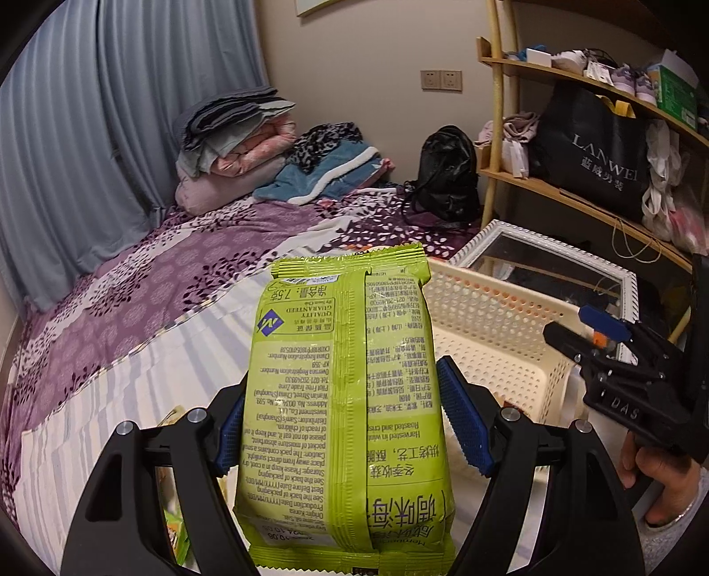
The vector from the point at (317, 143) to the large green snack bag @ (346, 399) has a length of one hundred twenty-four centimetres.
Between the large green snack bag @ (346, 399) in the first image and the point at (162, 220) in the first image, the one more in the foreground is the large green snack bag @ (346, 399) in the first image.
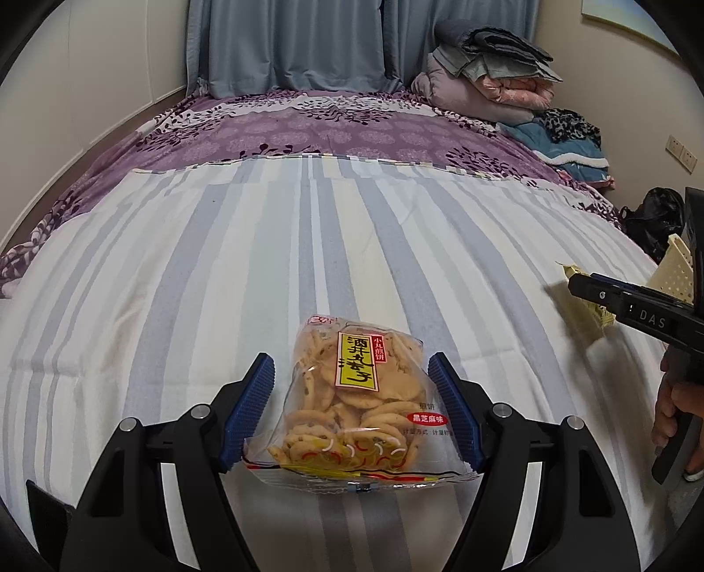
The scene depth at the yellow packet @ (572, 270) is seventeen centimetres.
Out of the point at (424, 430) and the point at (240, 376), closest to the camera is the point at (424, 430).
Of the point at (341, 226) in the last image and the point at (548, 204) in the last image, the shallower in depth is the point at (341, 226) in the last image.
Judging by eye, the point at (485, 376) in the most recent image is fifteen centimetres from the camera.
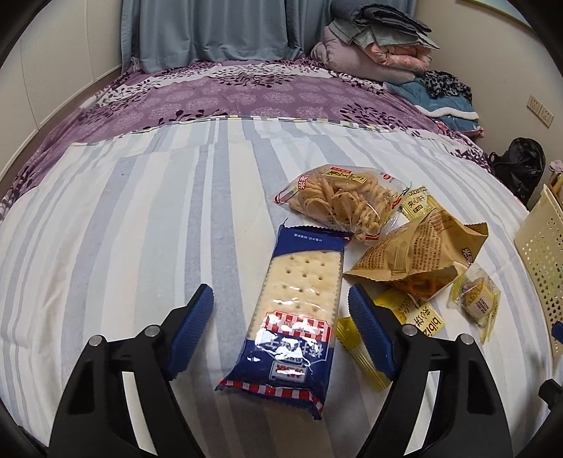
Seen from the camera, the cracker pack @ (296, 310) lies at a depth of eleven centimetres.
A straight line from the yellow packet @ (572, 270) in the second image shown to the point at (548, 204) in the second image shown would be thirty centimetres long.
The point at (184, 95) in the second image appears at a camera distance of eighty-four centimetres.
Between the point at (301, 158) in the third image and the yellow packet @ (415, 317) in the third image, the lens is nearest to the yellow packet @ (415, 317) in the third image.
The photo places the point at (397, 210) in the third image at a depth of fifteen centimetres.
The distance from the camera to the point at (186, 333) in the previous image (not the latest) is sixteen centimetres.
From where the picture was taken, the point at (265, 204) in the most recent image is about nineteen centimetres away.
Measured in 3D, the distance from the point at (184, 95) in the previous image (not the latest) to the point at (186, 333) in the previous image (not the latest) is one hundred thirty-one centimetres.
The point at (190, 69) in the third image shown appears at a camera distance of seventy-nine centimetres.
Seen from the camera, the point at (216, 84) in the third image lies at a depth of sixty-two centimetres.
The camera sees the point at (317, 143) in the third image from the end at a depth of one hundred nine centimetres.
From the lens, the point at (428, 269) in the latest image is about ten centimetres away.
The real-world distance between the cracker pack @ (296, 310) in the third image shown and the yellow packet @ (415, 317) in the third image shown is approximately eight centimetres.
